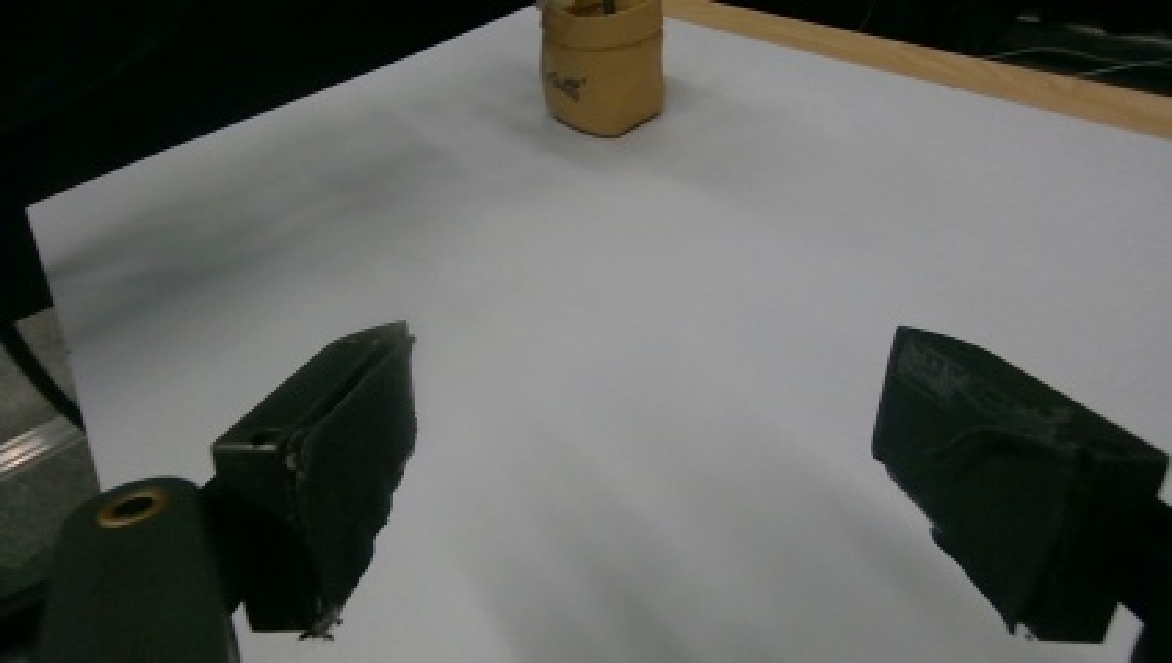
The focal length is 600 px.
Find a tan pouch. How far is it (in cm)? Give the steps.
Location: (601, 48)
Endpoints: (543, 67), (662, 67)
Apparent span = 662 - 543 = 119 px
Real span ≈ 7.5 cm
Depth = focal length × real span / apparent span = 600 × 7.5 / 119 = 37.8 cm
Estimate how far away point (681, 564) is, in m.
0.19
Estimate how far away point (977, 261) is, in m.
0.27
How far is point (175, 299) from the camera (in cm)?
32.9
